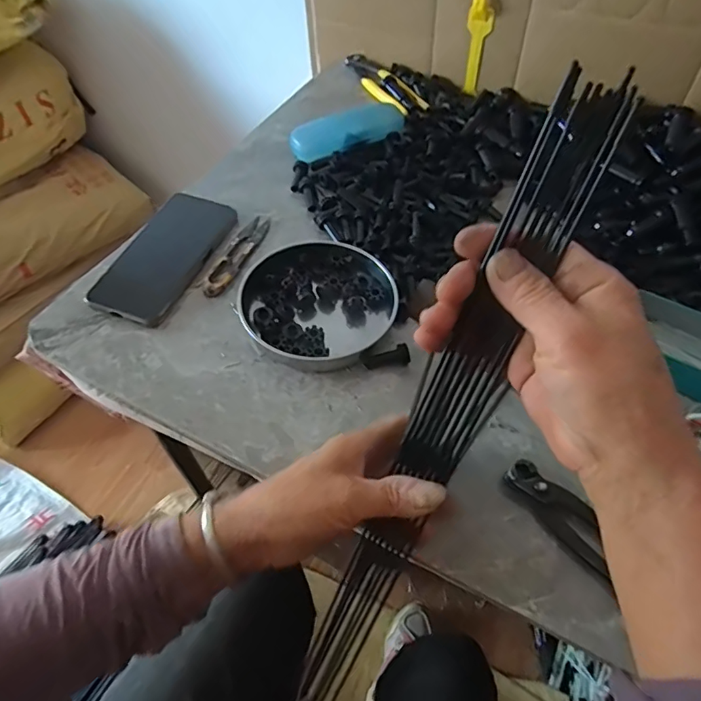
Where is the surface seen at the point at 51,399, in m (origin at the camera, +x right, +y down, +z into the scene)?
(-0.759, 0.126, 1.260)

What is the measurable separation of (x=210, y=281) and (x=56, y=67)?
998mm

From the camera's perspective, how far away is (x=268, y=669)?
1.644ft

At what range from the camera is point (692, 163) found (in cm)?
55.4

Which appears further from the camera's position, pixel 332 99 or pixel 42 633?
pixel 332 99

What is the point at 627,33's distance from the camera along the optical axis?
59.3 centimetres

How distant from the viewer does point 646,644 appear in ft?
0.70

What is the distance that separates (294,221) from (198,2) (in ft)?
4.92

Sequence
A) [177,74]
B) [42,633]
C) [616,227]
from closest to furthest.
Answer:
[42,633] < [616,227] < [177,74]

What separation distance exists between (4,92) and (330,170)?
842mm

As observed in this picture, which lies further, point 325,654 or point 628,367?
point 325,654

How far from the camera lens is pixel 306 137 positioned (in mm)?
610

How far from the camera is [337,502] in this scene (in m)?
0.29

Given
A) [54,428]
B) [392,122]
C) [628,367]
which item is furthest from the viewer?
[54,428]

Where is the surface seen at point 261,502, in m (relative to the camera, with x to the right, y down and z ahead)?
(-0.053, 0.090, 0.294)

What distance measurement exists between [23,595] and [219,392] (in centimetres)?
19.4

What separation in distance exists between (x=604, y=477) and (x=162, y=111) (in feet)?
6.81

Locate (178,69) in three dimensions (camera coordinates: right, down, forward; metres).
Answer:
(-0.600, -0.979, 1.731)

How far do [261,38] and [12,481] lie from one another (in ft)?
5.01

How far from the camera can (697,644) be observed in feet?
0.64

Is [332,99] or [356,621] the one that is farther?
[356,621]

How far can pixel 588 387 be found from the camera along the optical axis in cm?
20.6

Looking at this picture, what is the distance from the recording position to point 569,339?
0.688 feet
